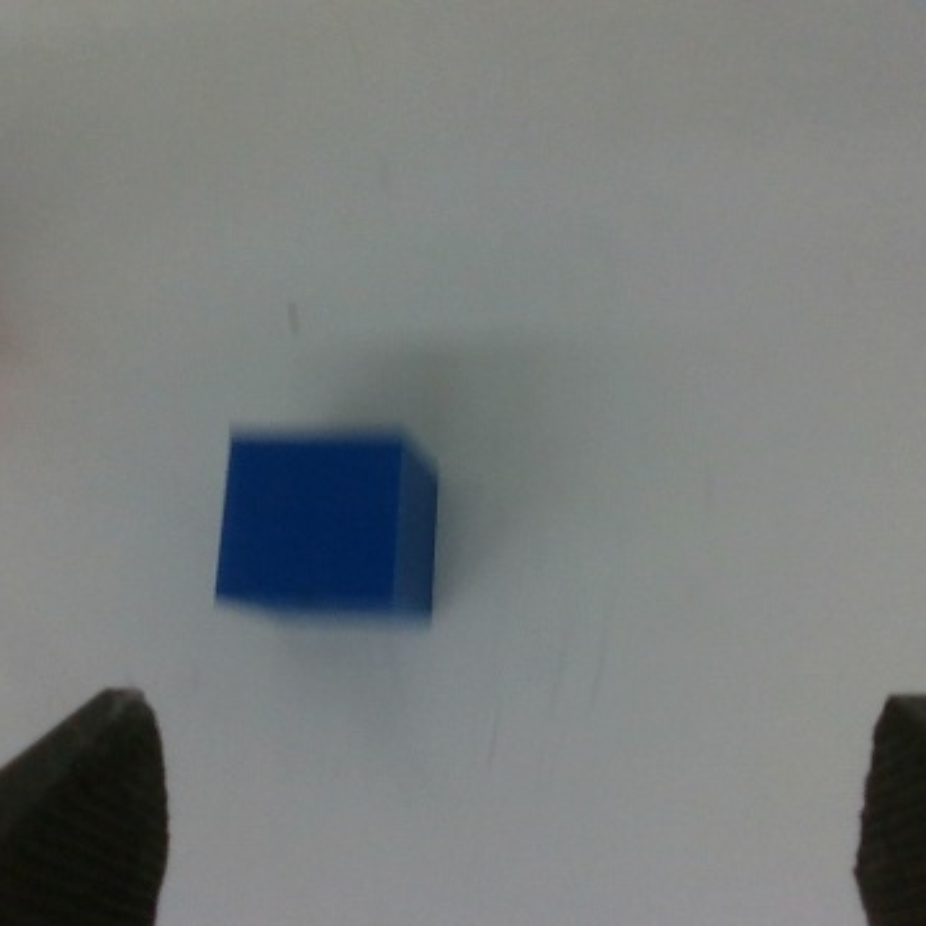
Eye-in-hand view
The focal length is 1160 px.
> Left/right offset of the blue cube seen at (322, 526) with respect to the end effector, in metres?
0.040 metres to the left, approximately.
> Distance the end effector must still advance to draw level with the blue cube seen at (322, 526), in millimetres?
183 millimetres.
